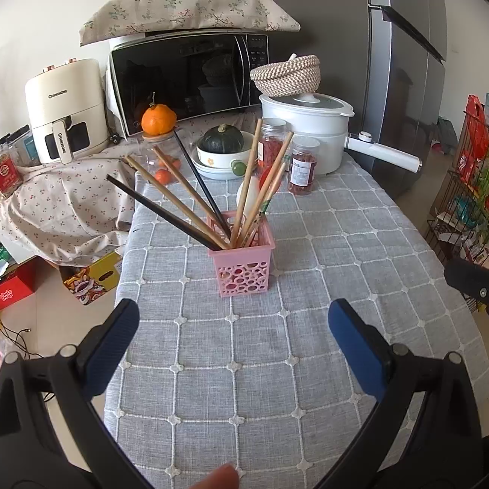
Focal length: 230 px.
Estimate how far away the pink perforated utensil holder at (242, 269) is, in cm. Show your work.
Actual size ≈ 7.0 cm
Edges: (214, 268), (271, 252)
Apparent size = √((271 − 214)² + (268 − 252)²) = 59 px
Depth = focal length × actual size / apparent size = 230 × 7.0 / 59 = 27.3 cm
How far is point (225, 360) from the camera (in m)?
0.255
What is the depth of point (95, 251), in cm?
61.4
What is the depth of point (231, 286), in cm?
30.7
